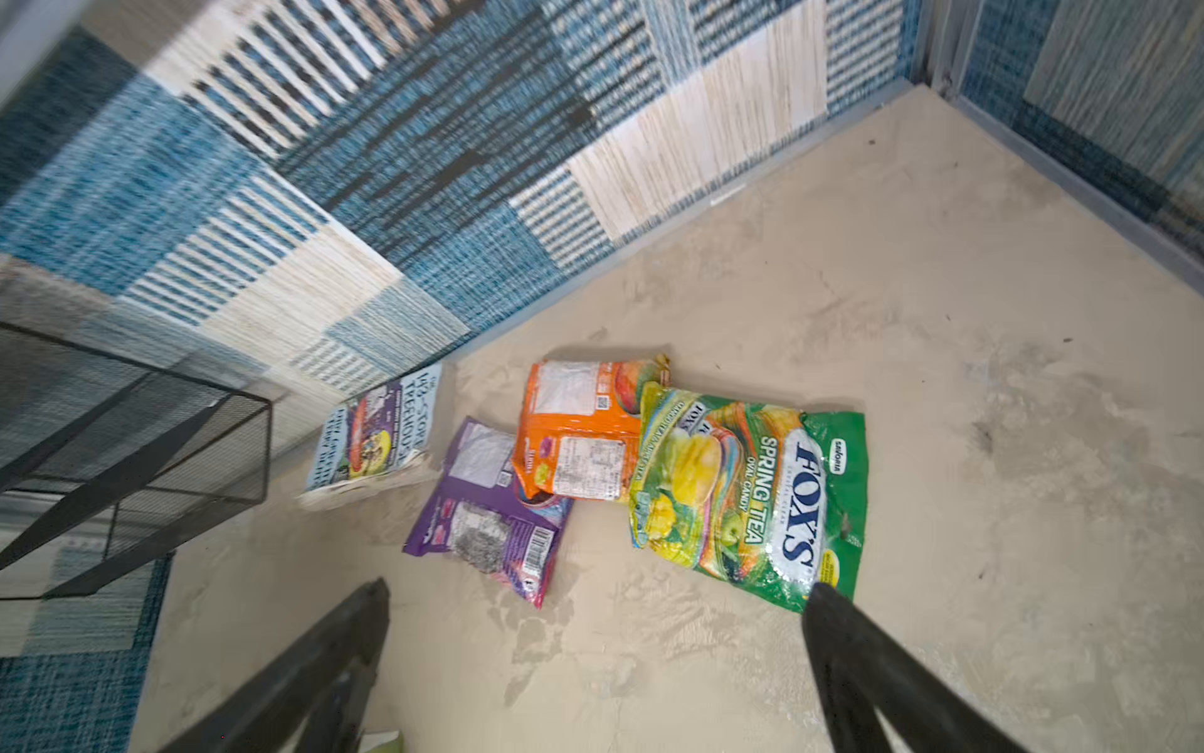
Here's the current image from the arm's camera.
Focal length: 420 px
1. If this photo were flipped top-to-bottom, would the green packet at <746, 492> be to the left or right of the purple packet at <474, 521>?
right
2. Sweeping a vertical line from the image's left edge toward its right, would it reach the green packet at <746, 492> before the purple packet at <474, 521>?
no
